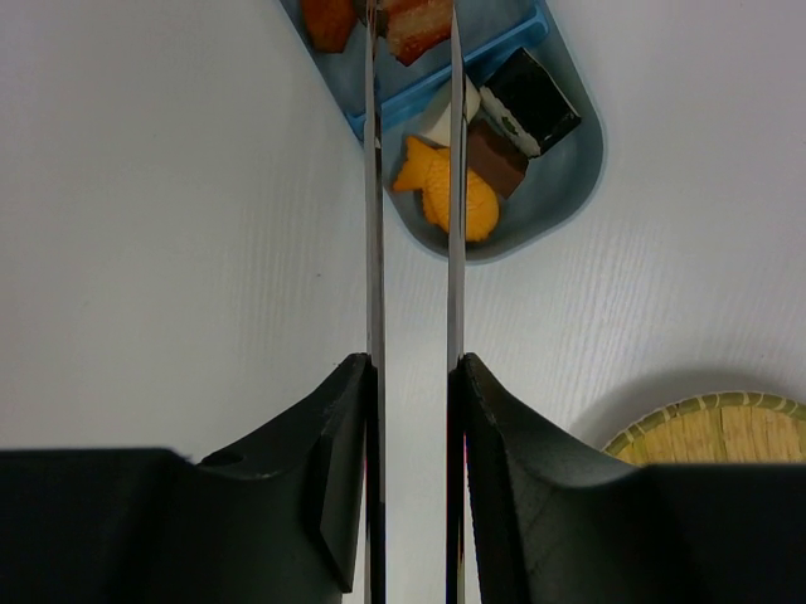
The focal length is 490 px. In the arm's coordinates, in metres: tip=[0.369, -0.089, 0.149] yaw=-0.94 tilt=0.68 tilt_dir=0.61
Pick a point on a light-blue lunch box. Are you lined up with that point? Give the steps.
Light-blue lunch box: at (569, 189)
Going straight down, the gripper lands at: (412, 291)
Gap right in the picture ≈ 0.079 m
Gap up in the picture ≈ 0.055 m
Picture right, in the arm's axes = (cos(yaw), sin(yaw)) = (cos(-0.94), sin(-0.94)) = (0.590, -0.808)
Picture up, in the arm's axes = (-sin(yaw), cos(yaw)) = (0.808, 0.590)
Move = gap right × picture right + gap up × picture up = 0.079 × (0.590, -0.808) + 0.055 × (0.808, 0.590) = (0.091, -0.031) m
Target = tip + move = (0.369, -0.089) + (0.091, -0.031) = (0.460, -0.120) m
Length of the move = √(0.091² + (-0.031)²) = 0.096 m
Lined up (within 0.02 m)? 0.096 ≥ 0.02, so no
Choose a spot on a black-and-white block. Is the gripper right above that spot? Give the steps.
Black-and-white block: at (529, 101)
Going straight down, the gripper lands at: (412, 291)
Gap right in the picture ≈ 0.051 m
Gap up in the picture ≈ 0.092 m
Picture right, in the arm's axes = (cos(yaw), sin(yaw)) = (cos(-0.94), sin(-0.94)) = (0.590, -0.808)
Picture up, in the arm's axes = (-sin(yaw), cos(yaw)) = (0.808, 0.590)
Move = gap right × picture right + gap up × picture up = 0.051 × (0.590, -0.808) + 0.092 × (0.808, 0.590) = (0.104, 0.013) m
Target = tip + move = (0.369, -0.089) + (0.104, 0.013) = (0.473, -0.076) m
Length of the move = √(0.104² + 0.013²) = 0.105 m
Lined up (within 0.02 m)? 0.105 ≥ 0.02, so no
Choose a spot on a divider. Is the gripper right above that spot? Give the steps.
Divider: at (435, 86)
Going straight down, the gripper lands at: (412, 291)
Gap right in the picture ≈ 0.011 m
Gap up in the picture ≈ 0.101 m
Picture right, in the arm's axes = (cos(yaw), sin(yaw)) = (cos(-0.94), sin(-0.94)) = (0.590, -0.808)
Picture up, in the arm's axes = (-sin(yaw), cos(yaw)) = (0.808, 0.590)
Move = gap right × picture right + gap up × picture up = 0.011 × (0.590, -0.808) + 0.101 × (0.808, 0.590) = (0.088, 0.051) m
Target = tip + move = (0.369, -0.089) + (0.088, 0.051) = (0.457, -0.038) m
Length of the move = √(0.088² + 0.051²) = 0.102 m
Lined up (within 0.02 m)? 0.102 ≥ 0.02, so no
